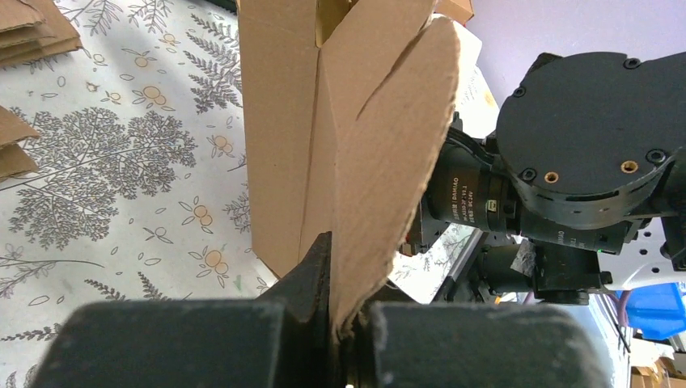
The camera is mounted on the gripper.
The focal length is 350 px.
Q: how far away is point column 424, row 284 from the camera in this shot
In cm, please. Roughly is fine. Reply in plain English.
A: The z-distance from the camera to point column 424, row 284 is 41 cm.
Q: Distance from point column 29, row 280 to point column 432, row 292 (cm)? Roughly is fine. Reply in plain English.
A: Point column 432, row 292 and point column 29, row 280 sit about 36 cm from each other.
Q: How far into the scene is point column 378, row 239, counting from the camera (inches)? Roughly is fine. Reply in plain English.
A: From the viewpoint of this photo, point column 378, row 239 is 3 in away.
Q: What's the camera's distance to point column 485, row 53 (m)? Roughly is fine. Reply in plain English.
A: From the lens, point column 485, row 53 is about 0.63 m away.
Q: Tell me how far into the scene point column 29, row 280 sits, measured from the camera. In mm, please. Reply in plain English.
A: The z-distance from the camera to point column 29, row 280 is 193 mm.
